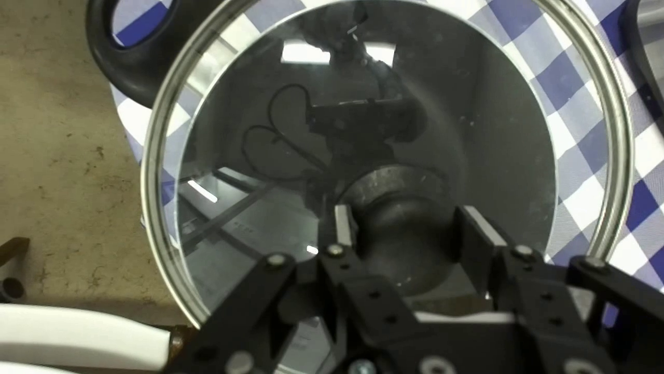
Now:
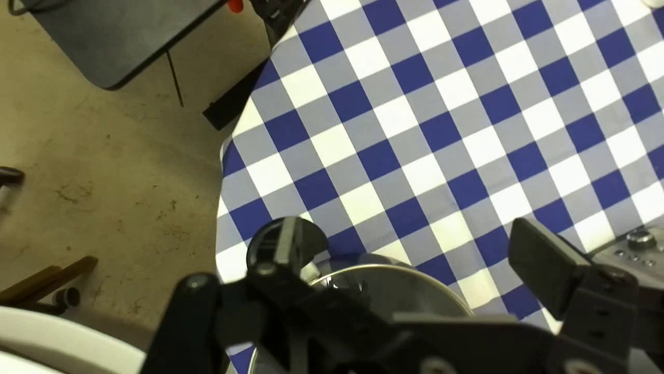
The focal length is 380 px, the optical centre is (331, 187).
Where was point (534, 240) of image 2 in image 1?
on the gripper
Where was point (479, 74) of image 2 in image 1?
out of view
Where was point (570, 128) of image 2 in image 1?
out of view
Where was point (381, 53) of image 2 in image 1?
out of view
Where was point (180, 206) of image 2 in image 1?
[109, 151]
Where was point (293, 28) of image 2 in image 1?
out of view
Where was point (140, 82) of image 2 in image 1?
[4, 5]
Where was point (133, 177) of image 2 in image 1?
[37, 130]
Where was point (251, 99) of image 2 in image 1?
out of view
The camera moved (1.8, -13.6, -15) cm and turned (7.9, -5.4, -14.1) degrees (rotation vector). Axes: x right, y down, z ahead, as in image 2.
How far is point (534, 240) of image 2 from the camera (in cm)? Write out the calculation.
In image 1: it moves with the camera, so can't triangulate
Depth ~ 14.2 cm
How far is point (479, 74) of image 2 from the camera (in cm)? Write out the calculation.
In image 1: out of view, so can't triangulate
Depth ~ 48.7 cm
